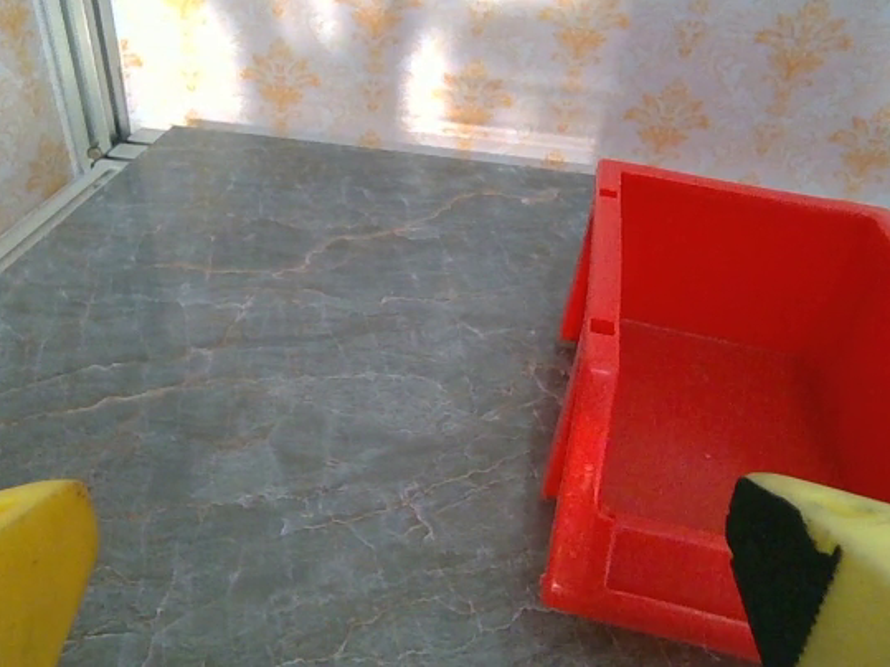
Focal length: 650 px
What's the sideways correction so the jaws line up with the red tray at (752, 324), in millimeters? Right by 161 millimeters
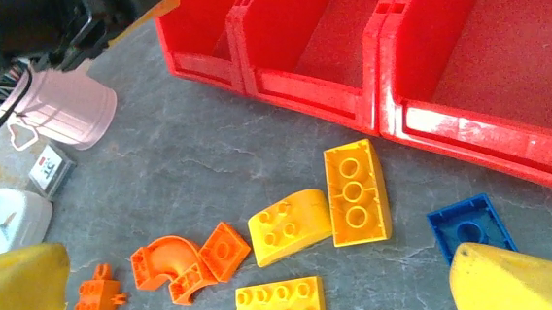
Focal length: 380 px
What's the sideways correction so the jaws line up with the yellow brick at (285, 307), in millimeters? Right by 16 millimeters
